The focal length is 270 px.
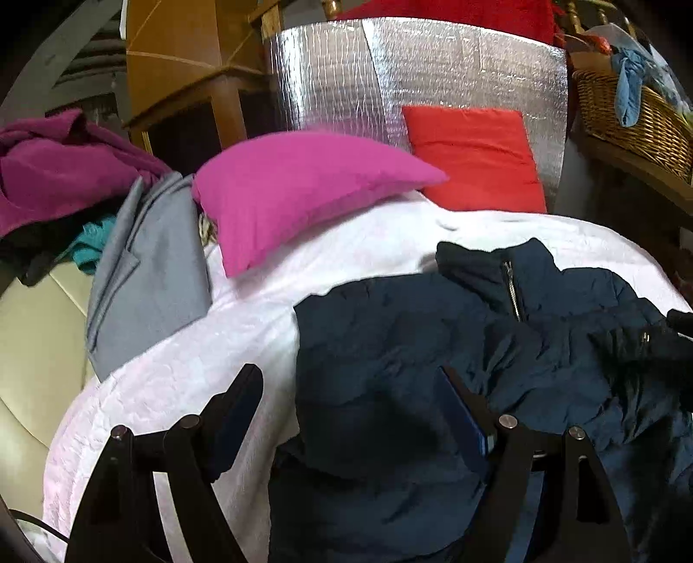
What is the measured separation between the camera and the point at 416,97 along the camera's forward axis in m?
0.62

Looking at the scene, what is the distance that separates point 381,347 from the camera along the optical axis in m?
0.26

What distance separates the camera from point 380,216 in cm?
43.0

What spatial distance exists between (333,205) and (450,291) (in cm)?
19.4

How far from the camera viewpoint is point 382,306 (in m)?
0.29

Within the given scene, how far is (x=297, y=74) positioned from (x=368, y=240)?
25.55 inches

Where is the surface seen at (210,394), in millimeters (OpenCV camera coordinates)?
(-149, 109, 252)

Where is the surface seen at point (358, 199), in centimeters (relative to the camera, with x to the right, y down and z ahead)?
(1.9, -14.3, 37.7)

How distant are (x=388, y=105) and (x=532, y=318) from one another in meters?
0.74

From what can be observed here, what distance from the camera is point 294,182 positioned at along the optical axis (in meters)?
0.33

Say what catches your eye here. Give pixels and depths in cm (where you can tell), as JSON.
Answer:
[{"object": "grey garment", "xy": [147, 273], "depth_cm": 34.9}, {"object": "red pillow", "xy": [477, 156], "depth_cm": 58.6}, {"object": "white quilted bedspread", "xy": [182, 373], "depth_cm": 28.2}, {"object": "pink pillow", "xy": [295, 186], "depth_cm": 32.5}, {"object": "magenta garment", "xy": [56, 173]}, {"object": "dark navy puffer jacket", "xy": [412, 355], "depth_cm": 24.6}]

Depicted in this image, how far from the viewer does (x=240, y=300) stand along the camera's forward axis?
0.40 metres

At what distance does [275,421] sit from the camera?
21.8 centimetres

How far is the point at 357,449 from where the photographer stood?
0.18 meters

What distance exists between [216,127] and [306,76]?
0.32m

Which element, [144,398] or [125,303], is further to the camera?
[125,303]

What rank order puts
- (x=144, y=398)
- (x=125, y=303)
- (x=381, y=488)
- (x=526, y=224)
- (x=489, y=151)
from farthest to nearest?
1. (x=489, y=151)
2. (x=526, y=224)
3. (x=125, y=303)
4. (x=144, y=398)
5. (x=381, y=488)

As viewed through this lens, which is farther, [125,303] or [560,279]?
[125,303]
